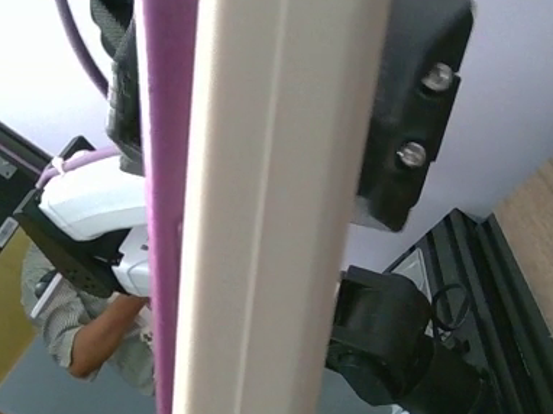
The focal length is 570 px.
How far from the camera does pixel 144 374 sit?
1465 millimetres

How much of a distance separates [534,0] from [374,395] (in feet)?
1.438

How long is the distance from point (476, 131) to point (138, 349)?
1.059 meters

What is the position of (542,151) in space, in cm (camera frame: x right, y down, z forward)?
(30.6, -6.3, 69.6)

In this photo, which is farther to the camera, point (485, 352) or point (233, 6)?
point (485, 352)

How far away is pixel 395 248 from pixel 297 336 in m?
0.745

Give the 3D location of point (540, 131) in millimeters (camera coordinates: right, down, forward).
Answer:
(298, -85, 684)

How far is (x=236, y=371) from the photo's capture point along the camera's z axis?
53 millimetres

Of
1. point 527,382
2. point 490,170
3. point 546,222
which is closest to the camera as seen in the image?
point 527,382

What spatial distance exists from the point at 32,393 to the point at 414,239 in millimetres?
3185

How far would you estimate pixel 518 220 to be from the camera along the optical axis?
601 mm

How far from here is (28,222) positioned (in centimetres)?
45.1

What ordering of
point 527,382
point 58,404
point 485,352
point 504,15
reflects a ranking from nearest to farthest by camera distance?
1. point 527,382
2. point 485,352
3. point 504,15
4. point 58,404

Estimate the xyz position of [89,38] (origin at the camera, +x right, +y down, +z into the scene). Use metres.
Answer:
(-0.228, -0.205, 0.682)

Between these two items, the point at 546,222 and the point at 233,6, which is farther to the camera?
the point at 546,222

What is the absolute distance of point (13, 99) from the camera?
2.445 ft

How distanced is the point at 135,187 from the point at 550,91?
49.3 cm

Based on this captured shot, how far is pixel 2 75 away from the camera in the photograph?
730 mm

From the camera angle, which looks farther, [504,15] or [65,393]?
[65,393]

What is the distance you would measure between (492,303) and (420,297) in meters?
0.138

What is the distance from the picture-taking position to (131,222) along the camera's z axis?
43.0 centimetres

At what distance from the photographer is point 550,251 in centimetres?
52.8

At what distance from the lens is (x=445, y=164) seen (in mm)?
719
